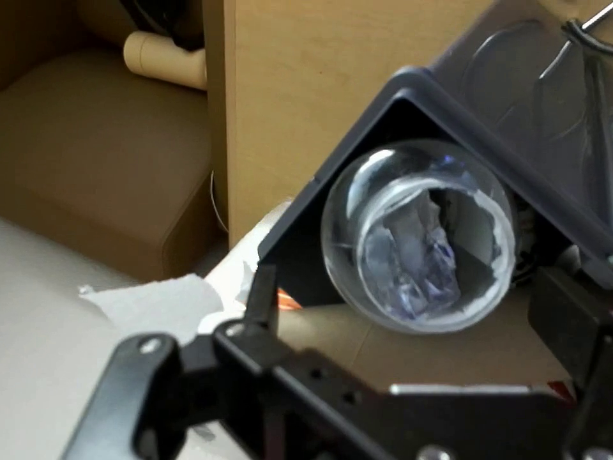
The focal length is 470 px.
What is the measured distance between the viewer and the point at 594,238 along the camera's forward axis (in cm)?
17.9

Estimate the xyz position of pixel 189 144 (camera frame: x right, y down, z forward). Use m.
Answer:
(-0.233, -0.171, 0.938)

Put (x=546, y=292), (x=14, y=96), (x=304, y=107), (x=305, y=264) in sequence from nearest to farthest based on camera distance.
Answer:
(x=546, y=292) → (x=305, y=264) → (x=304, y=107) → (x=14, y=96)

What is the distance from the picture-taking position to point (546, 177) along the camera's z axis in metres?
0.18

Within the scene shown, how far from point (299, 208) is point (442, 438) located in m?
0.16

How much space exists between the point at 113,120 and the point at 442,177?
3.135 ft

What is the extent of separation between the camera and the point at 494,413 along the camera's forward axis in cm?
8.8

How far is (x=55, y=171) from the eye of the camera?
934 millimetres

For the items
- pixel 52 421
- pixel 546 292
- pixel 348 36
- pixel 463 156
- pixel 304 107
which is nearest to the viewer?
pixel 546 292

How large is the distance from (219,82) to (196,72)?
1.021 feet

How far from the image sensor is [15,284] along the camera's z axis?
0.94 metres

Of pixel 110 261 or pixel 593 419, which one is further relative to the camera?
pixel 110 261

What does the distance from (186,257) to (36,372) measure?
0.32 meters

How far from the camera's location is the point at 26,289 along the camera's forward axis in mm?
933

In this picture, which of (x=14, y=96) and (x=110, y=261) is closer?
(x=110, y=261)

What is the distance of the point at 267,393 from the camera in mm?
95

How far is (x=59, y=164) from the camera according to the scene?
940mm

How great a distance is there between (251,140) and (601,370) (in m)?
0.64

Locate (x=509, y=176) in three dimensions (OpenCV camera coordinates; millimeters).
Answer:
(79, -21, 182)

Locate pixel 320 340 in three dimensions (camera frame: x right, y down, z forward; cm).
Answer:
(0.7, 5.7, 24.0)

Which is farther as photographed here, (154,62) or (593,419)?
(154,62)

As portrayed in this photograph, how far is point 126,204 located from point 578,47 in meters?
0.75

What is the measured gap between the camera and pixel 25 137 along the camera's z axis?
0.99 m
